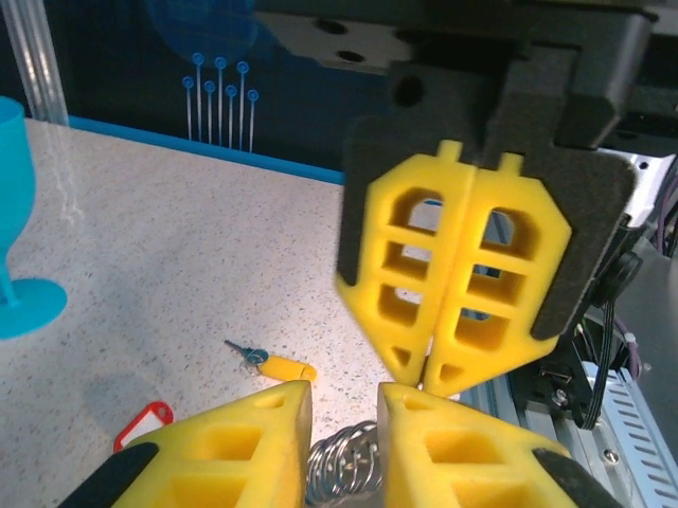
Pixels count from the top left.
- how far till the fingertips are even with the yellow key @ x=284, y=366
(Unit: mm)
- I'd say 188 millimeters.
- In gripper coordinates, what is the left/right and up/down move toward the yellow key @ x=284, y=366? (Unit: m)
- You'd move 0.049 meters to the left and 0.161 meters down.
